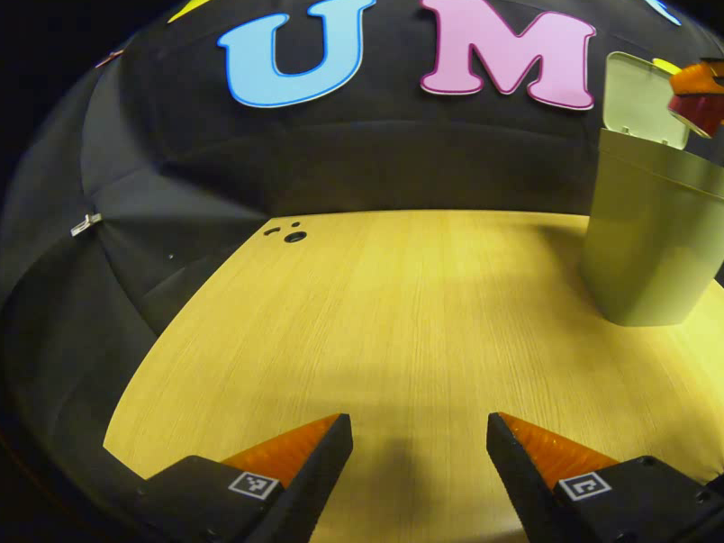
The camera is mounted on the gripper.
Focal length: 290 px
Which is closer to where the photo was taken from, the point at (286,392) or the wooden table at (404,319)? I'd say the point at (286,392).
